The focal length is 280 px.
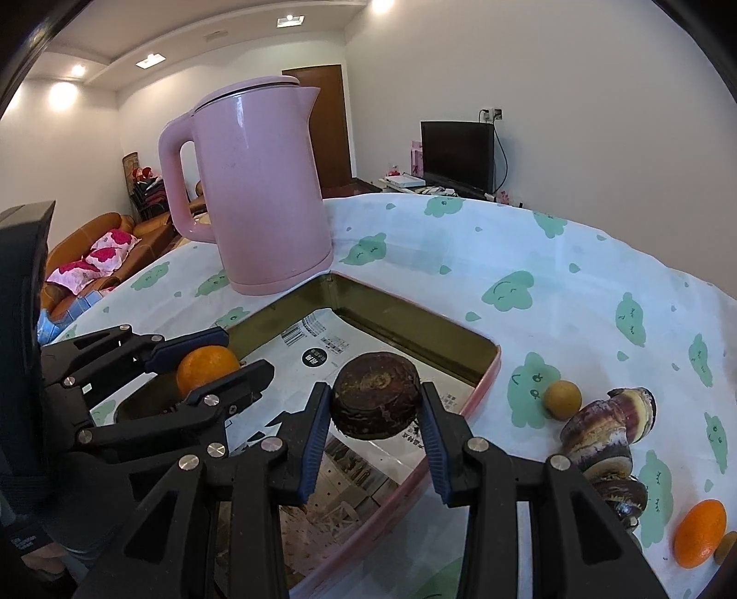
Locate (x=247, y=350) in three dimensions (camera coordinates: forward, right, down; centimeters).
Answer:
(19.4, -9.3, 2.4)

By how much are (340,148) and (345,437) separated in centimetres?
441.3

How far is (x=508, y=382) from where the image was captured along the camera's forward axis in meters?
0.179

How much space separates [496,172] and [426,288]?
64.13 inches

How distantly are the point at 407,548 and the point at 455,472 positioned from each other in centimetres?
7.8

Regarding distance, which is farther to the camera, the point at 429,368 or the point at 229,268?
the point at 229,268

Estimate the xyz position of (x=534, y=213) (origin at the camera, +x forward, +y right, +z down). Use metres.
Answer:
(0.279, 0.192, -0.124)

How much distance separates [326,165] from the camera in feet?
12.369

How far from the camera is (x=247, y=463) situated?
2.57 inches

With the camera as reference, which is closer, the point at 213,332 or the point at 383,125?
the point at 213,332

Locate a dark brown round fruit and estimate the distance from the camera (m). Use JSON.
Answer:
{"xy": [376, 395], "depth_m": 0.104}

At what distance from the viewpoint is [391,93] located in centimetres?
220.1

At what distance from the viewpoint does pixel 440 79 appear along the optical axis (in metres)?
1.526

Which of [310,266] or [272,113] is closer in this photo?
[272,113]

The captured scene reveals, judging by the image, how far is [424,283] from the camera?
28.7cm

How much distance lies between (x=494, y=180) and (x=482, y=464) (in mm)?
1838

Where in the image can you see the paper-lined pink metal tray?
(488, 369)

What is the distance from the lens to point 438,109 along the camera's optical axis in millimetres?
1720

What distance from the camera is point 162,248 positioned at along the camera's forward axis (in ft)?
7.201
